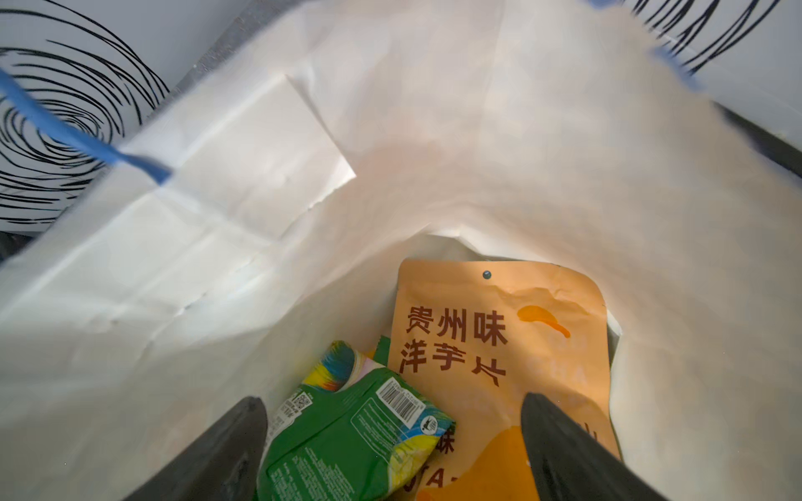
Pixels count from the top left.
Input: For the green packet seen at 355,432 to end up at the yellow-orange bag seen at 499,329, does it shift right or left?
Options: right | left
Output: right
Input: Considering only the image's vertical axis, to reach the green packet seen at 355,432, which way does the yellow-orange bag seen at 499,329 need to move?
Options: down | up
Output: down
